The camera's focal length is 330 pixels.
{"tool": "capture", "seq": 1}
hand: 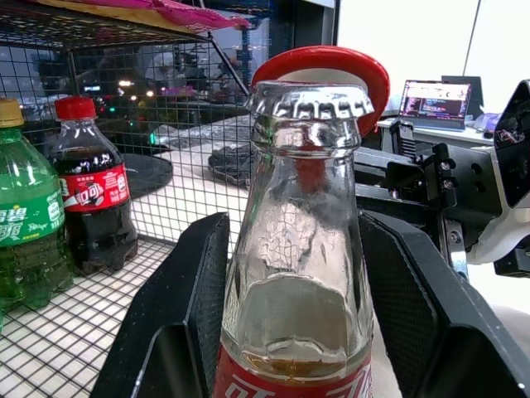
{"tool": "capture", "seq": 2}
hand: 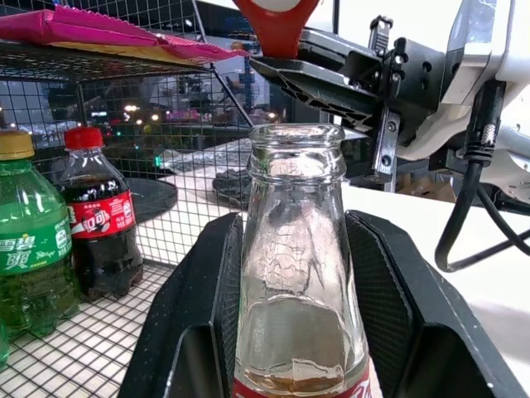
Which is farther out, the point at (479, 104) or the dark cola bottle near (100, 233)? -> The dark cola bottle near (100, 233)
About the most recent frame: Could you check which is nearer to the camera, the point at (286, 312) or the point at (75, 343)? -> The point at (286, 312)
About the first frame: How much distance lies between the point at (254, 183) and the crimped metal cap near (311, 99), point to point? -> Approximately 28 mm
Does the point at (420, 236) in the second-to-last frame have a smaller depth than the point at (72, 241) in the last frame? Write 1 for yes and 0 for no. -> 1
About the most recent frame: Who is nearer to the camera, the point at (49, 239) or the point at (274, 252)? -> The point at (274, 252)
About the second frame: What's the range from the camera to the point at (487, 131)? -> Approximately 137 mm
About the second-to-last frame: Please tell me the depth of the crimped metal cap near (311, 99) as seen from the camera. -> Approximately 79 mm
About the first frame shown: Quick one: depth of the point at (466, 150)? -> Approximately 167 mm
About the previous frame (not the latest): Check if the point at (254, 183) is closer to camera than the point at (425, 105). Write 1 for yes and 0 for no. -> 1
